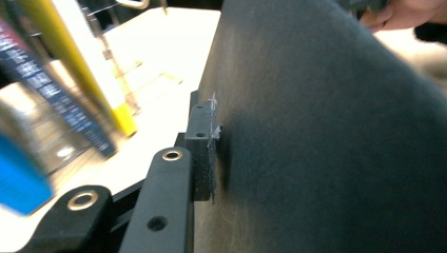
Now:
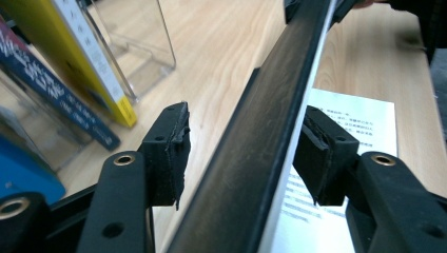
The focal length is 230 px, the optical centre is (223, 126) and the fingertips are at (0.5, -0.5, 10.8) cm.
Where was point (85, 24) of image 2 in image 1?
[87, 30]
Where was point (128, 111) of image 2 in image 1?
[127, 119]
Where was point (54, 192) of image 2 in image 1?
[40, 194]
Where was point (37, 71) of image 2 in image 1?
[31, 69]
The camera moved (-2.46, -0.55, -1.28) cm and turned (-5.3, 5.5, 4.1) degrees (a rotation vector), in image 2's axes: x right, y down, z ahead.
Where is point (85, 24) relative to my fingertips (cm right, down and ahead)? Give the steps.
In image 1: (87, 30)
Lens distortion: small
Without the rotation = (87, 30) rotated by (5.3, -5.5, -4.1) degrees = (40, 8)
Disparity in x = 40 - 85 = -45 px
Pixels from centre = 40 - 223 = -183 px
Depth = (focal length * move right - pixels from centre * move ahead) / disparity = (230 * (-2.46) - (-183) * (-1.28)) / (-45) = (-565.8 - 234.24) / (-45) = -800.04 / (-45) = 17.8 cm
Right of the camera ~ -10.8 cm
Down from the camera ~ -8.0 cm
Offset = (right, down, depth) - fingertips = (-10.8, -8.0, 17.8) - (0.5, -0.5, 10.8) = (-11.3, -7.5, 7.0) cm
Is that point where the fingertips would close? no
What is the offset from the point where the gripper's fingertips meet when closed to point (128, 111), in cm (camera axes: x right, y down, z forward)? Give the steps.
In image 1: (127, 119)
Lens distortion: small
Without the rotation = (127, 119) rotated by (5.3, -5.5, -4.1) degrees = (98, 105)
Disparity in x = 98 - 128 = -30 px
Pixels from centre = 98 - 223 = -125 px
Depth = (focal length * move right - pixels from centre * move ahead) / disparity = (230 * (-2.46) - (-125) * (-1.28)) / (-30) = (-565.8 - 160) / (-30) = -725.8 / (-30) = 24.2 cm
Right of the camera ~ -10.1 cm
Down from the camera ~ -1.7 cm
Offset = (right, down, depth) - fingertips = (-10.1, -1.7, 24.2) - (0.5, -0.5, 10.8) = (-10.6, -1.2, 13.4) cm
Is that point where the fingertips would close? no
